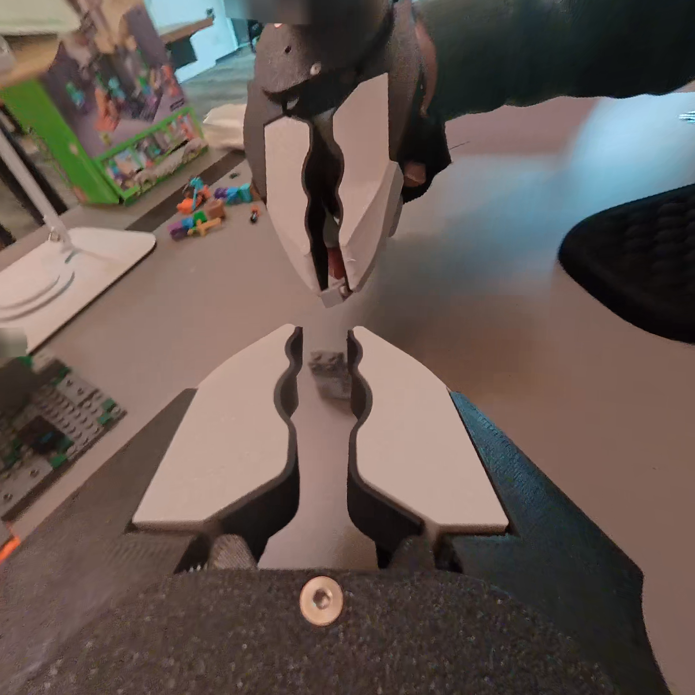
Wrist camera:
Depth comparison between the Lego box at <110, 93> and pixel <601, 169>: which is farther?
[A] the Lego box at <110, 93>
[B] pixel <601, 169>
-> [A] the Lego box at <110, 93>
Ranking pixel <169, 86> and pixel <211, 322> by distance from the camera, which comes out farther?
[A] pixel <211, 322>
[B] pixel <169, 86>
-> [B] pixel <169, 86>
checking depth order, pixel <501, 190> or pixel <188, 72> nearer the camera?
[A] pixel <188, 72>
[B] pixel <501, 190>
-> [B] pixel <501, 190>
